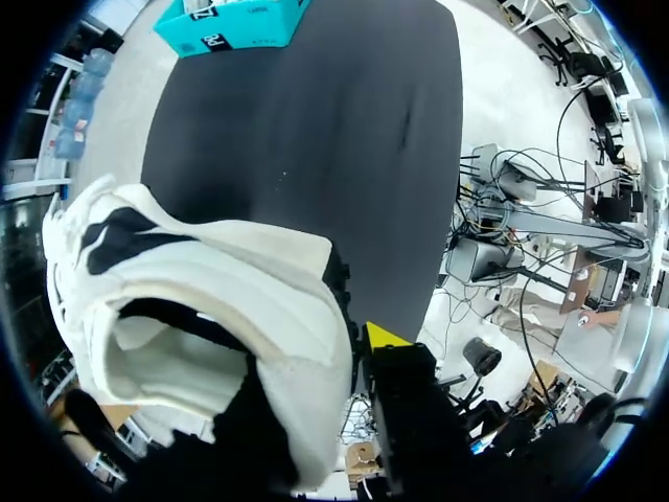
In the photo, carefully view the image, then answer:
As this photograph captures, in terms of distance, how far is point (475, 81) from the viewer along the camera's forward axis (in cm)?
103.5

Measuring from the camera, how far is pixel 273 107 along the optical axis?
0.344m

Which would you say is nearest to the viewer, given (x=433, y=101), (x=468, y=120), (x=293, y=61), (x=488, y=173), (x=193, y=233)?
(x=193, y=233)

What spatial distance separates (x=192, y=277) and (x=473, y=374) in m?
2.364

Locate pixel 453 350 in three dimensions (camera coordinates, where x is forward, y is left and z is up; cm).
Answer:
(145.7, -92.0, -83.5)

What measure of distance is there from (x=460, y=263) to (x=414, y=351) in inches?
44.84

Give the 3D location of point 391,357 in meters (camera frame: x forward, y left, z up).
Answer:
(0.075, -0.020, -0.042)

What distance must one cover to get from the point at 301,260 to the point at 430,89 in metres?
0.485

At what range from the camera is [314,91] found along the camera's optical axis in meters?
0.346

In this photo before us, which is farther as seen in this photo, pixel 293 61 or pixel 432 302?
pixel 432 302

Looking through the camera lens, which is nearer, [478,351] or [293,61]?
[293,61]

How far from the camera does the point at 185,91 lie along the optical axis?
305 millimetres

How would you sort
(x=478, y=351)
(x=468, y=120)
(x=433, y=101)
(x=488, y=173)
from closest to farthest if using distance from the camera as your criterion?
(x=433, y=101), (x=488, y=173), (x=468, y=120), (x=478, y=351)

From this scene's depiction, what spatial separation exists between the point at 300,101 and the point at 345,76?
108 mm

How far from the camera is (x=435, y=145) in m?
0.392

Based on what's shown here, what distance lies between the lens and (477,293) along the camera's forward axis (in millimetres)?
1374

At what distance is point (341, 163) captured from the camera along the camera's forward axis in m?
0.382

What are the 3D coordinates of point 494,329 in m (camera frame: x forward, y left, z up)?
(1.489, -1.384, -0.735)

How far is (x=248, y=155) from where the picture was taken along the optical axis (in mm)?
359

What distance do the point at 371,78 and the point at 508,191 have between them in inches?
40.58

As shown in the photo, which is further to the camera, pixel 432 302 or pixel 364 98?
pixel 432 302

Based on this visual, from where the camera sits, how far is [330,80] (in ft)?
1.127

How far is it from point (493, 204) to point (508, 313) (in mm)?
867
